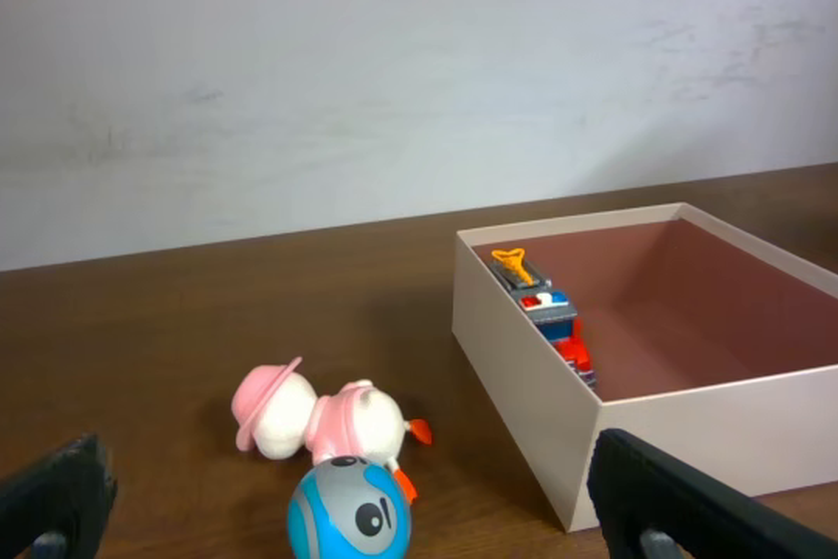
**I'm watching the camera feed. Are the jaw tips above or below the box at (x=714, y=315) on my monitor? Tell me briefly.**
In the photo, the jaw tips are below the box at (x=714, y=315).

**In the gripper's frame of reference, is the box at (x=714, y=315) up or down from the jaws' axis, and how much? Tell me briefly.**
Move 115 mm down.

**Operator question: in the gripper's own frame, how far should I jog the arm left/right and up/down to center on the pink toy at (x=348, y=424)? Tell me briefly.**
It's 4 mm left and 126 mm down.

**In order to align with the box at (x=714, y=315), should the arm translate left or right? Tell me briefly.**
Pretty sure it's right.

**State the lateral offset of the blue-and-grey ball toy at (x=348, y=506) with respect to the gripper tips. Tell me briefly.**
It comes to 3 mm left.

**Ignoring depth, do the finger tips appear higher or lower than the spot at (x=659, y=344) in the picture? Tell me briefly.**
In the picture, the finger tips appear lower than the spot at (x=659, y=344).

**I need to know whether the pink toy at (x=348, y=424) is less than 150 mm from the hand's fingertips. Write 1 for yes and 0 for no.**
0

